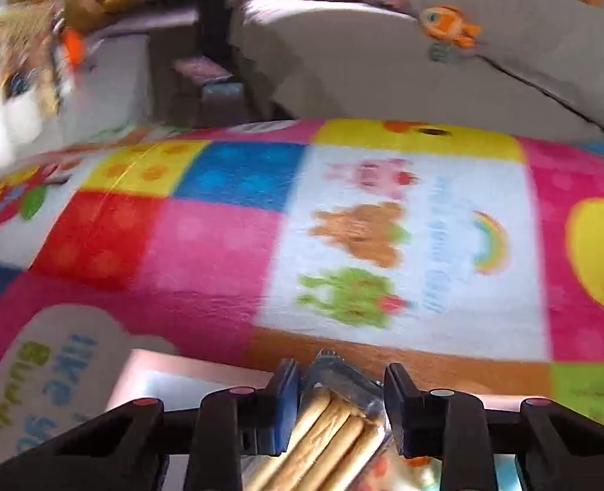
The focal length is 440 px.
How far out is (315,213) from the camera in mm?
331

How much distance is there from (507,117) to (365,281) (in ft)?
2.372

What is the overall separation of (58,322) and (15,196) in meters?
0.183

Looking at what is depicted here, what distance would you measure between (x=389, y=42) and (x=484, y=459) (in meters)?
1.266

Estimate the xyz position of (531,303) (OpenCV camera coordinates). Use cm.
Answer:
(16.2, 4.0, 27.8)

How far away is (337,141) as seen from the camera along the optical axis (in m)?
0.397

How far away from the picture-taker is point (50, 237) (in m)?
0.323

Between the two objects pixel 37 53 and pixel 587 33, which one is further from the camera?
pixel 587 33

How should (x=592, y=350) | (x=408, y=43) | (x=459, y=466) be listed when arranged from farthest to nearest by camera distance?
(x=408, y=43) → (x=592, y=350) → (x=459, y=466)

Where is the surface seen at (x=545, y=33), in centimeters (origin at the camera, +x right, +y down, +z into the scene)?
(63.8, -58.4, 94.7)

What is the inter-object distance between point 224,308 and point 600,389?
25.7 centimetres

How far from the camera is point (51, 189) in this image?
1.197 feet

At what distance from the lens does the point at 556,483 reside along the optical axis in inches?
2.00

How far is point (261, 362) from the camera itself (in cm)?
25.8

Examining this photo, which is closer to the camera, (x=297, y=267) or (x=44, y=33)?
(x=297, y=267)

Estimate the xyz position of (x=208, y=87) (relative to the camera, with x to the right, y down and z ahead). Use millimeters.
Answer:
(-307, -508, 1332)

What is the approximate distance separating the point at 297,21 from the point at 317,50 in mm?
273

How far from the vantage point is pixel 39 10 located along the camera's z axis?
66.8 cm

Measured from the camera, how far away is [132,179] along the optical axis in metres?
0.363

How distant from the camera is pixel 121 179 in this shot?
365 millimetres

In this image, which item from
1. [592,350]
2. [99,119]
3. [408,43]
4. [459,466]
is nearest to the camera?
[459,466]

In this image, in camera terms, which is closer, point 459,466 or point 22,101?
point 459,466

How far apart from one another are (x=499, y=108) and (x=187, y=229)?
0.800 meters
